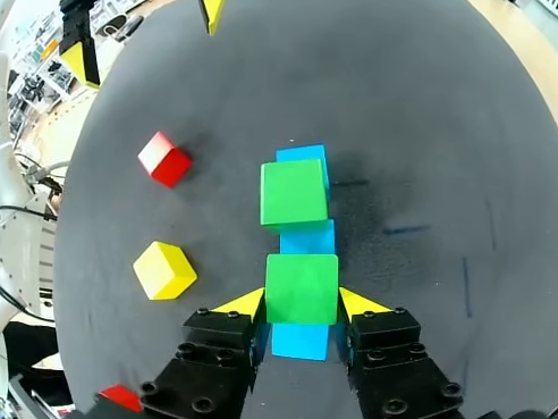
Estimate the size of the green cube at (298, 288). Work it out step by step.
True size ≈ 2.8 cm
Edge pixels: (264, 288), (338, 290)
Size in the image = √((338 - 264)² + (290 - 288)²) = 74 px
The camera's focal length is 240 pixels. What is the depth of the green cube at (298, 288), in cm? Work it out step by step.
Distance from the camera = focal length × true size / size in the image = 240 × 2.8 / 74 = 9.1 cm
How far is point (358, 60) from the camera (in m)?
0.202
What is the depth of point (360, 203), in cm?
16.3
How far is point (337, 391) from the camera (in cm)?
12.6
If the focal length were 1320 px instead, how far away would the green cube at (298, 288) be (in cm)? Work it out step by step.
Distance from the camera = focal length × true size / size in the image = 1320 × 2.8 / 74 = 49.9 cm
